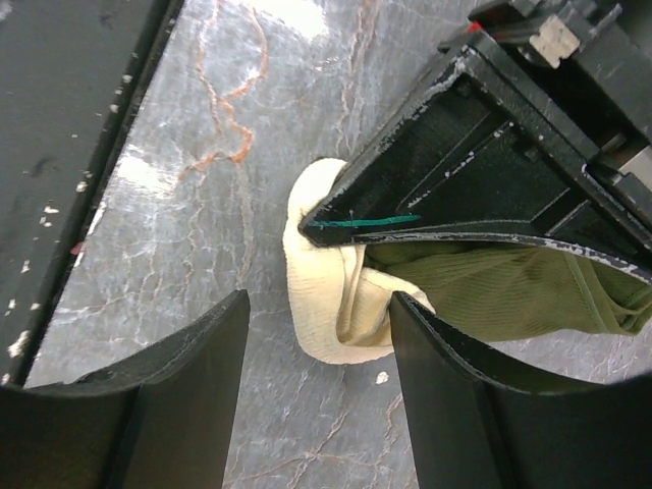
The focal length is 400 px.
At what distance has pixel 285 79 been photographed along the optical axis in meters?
0.154

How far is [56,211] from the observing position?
0.151 metres

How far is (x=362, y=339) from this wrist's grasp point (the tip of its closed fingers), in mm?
27

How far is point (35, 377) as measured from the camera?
168mm

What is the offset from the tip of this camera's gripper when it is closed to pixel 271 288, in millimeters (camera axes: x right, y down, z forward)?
(-21, -1, 29)

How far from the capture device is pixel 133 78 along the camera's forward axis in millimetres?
144

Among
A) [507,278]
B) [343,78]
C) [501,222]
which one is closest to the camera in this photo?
[501,222]

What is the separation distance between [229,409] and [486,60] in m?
0.121

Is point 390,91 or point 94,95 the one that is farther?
point 390,91

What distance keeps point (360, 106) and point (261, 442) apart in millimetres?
167

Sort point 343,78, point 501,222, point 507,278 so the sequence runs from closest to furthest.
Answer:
point 501,222
point 343,78
point 507,278

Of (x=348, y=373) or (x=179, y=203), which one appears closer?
(x=179, y=203)

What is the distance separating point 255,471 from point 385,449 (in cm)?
7.1

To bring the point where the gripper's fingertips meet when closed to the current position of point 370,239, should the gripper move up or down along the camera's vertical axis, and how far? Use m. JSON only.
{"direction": "up", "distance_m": 0.023}

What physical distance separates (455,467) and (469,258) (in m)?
0.107

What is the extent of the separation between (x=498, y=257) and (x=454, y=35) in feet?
0.311

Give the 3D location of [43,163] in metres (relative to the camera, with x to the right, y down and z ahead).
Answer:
(-0.103, -0.030, 0.145)

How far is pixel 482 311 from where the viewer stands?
188 mm

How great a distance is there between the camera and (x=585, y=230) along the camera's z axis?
12.6 cm

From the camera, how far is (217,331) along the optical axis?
0.342 feet

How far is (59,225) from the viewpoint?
15.2 centimetres

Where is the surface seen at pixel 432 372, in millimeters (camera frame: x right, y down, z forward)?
(26, 30, 95)

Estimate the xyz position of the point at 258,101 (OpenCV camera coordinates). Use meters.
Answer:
(-0.026, -0.056, 0.155)

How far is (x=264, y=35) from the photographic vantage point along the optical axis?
0.148 metres

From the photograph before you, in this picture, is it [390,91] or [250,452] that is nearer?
[390,91]

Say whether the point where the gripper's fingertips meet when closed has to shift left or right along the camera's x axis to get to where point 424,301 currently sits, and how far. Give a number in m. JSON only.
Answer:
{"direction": "right", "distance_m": 0.042}

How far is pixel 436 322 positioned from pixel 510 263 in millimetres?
91
